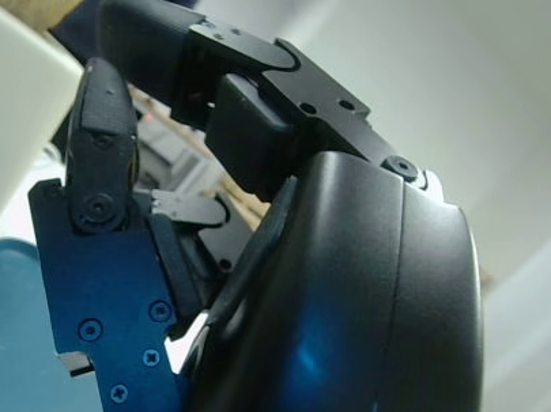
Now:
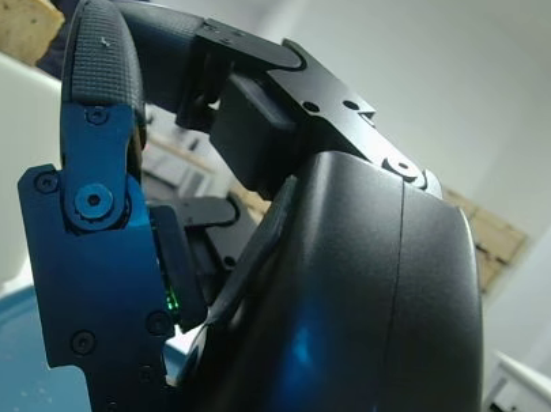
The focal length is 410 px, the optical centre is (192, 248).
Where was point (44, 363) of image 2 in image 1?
[2, 313]
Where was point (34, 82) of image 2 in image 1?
[40, 49]
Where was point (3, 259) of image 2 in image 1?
out of view
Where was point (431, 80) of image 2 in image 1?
[434, 112]
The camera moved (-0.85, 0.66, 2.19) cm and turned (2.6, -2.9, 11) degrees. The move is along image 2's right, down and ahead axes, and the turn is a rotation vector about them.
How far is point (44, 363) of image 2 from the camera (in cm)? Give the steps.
Match in image 1: (2, 313)
Lens distortion: small
Without the rotation = (2, 313) rotated by (-2.6, 2.9, -11) degrees = (42, 363)
Shift in x = 42 - 44 = -2 px, too small to triangulate
Estimated depth ~ 26.7 cm
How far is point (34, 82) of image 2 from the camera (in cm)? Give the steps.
Match in image 1: (40, 49)
Lens distortion: small
Without the rotation = (40, 49) rotated by (-2.6, 2.9, -11) degrees = (34, 104)
Shift in y = 104 - 82 = 22 px
Pixels from centre = 104 - 248 = -144 px
Depth = (focal length * move down - pixels from centre * move ahead) / shift = (410 * 0.66 - (-144) * 2.19) / 22 = (270.6 - (-315.36)) / 22 = 585.96 / 22 = 26.6 cm
